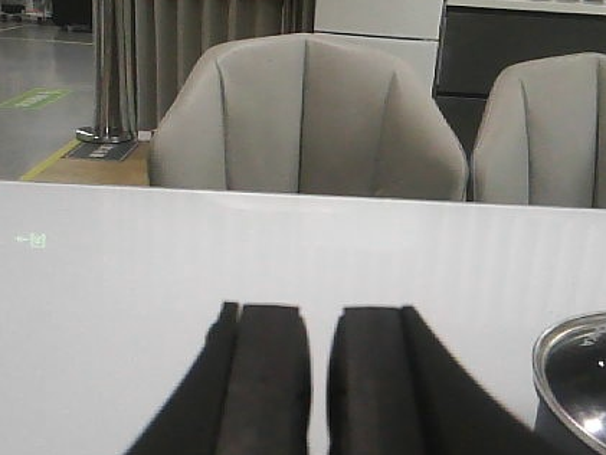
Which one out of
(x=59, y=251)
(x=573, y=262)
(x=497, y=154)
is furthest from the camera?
(x=497, y=154)

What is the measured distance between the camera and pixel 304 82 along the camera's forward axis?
1160 millimetres

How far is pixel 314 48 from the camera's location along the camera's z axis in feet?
3.823

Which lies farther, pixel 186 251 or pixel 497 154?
pixel 497 154

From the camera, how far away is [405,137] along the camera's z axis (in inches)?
43.46

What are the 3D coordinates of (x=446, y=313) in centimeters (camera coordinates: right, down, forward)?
(12.3, 7.3, 60.7)

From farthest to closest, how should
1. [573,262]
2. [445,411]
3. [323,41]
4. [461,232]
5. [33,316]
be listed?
1. [323,41]
2. [461,232]
3. [573,262]
4. [33,316]
5. [445,411]

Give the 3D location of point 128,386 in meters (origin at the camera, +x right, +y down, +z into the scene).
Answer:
(-0.115, 0.105, 0.482)

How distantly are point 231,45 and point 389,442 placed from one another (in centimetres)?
110.4

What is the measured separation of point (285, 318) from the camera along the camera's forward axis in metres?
0.110

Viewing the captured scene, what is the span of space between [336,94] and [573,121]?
1.331 ft

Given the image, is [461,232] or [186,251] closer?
[186,251]

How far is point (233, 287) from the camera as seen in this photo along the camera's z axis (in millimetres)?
631

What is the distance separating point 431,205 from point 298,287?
298 millimetres

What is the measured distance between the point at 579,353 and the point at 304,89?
0.849m

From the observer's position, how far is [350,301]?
2.023 feet

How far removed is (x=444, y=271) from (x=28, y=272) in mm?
381

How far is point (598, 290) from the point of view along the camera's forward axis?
0.671 metres

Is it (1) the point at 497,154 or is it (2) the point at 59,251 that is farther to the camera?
(1) the point at 497,154

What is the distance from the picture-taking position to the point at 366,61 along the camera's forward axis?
1.151 meters

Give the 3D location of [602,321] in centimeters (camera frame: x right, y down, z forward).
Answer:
(17.1, 5.4, 40.7)

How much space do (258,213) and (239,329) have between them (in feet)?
2.315

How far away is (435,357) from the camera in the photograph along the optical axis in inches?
3.80
